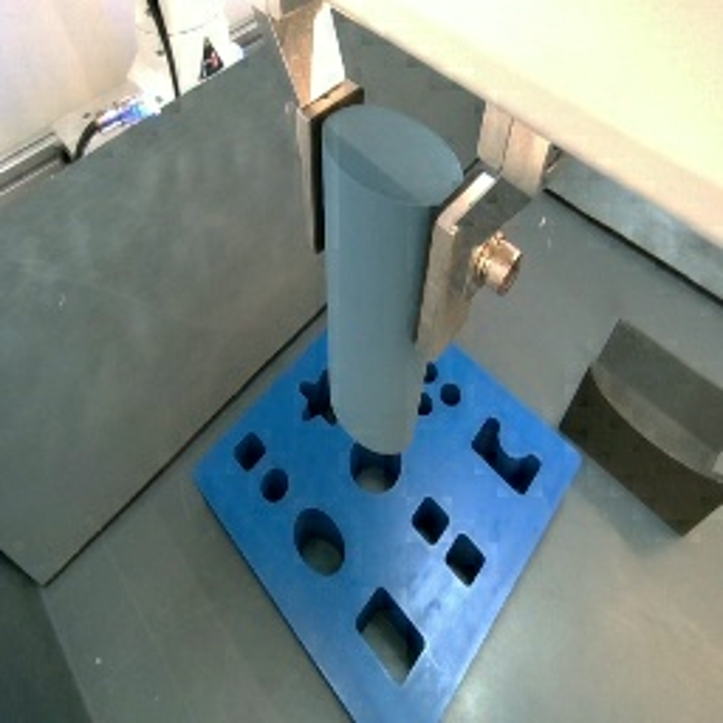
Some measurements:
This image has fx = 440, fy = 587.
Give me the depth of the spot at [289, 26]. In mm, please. approximately 124 mm
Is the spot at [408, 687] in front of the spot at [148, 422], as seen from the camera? yes
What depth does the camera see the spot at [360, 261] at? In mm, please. approximately 134 mm
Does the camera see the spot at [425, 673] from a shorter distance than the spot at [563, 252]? yes
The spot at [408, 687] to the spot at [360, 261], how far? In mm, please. approximately 243 mm
